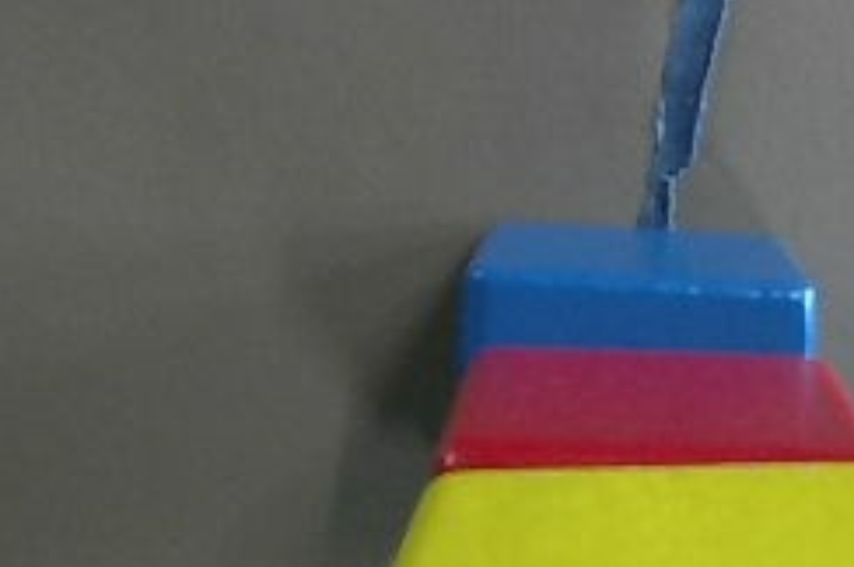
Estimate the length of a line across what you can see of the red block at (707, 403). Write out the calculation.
Real size ≈ 4.9 cm
Edges: (455, 410), (850, 400)
Size in pixels = sqrt((850 - 455)^2 + (410 - 400)^2) = 395 px
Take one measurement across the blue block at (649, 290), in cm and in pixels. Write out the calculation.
Real size ≈ 4.9 cm
Edges: (462, 294), (812, 287)
Size in pixels = sqrt((812 - 462)^2 + (294 - 287)^2) = 350 px
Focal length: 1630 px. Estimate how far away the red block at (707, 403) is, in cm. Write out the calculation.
Depth = focal length * real size / size in pixels = 1630 * 4.9 / 395 = 20.2 cm
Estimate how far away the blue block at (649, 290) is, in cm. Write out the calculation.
Depth = focal length * real size / size in pixels = 1630 * 4.9 / 350 = 22.8 cm
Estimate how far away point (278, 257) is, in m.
0.278
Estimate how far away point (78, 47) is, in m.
0.276
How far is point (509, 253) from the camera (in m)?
0.244
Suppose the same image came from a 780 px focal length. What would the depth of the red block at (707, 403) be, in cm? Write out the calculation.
Depth = focal length * real size / size in pixels = 780 * 4.9 / 395 = 9.7 cm
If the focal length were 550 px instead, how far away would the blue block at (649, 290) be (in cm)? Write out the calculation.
Depth = focal length * real size / size in pixels = 550 * 4.9 / 350 = 7.7 cm
